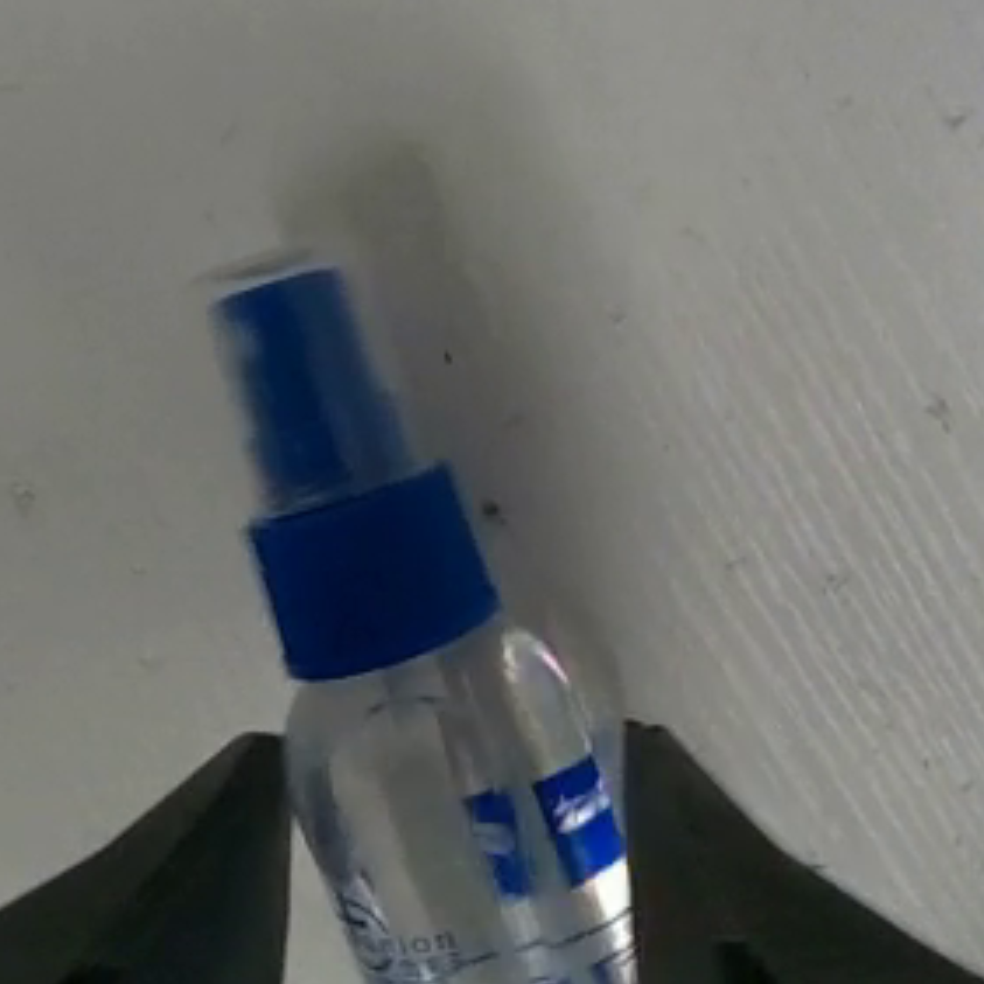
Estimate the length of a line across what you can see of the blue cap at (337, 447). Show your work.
True span ≈ 4.1 cm
Edge pixels: (286, 265), (398, 659)
Span in pixels = √((398 − 286)² + (659 − 265)²) = 410 px
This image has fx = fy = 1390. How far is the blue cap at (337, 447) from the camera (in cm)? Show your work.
Depth = focal length × true span ÷ span in pixels = 1390 × 4.1 ÷ 410 = 13.9 cm
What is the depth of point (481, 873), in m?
0.140
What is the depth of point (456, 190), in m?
0.146
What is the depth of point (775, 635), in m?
0.152
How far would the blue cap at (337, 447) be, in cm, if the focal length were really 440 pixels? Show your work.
Depth = focal length × true span ÷ span in pixels = 440 × 4.1 ÷ 410 = 4.4 cm
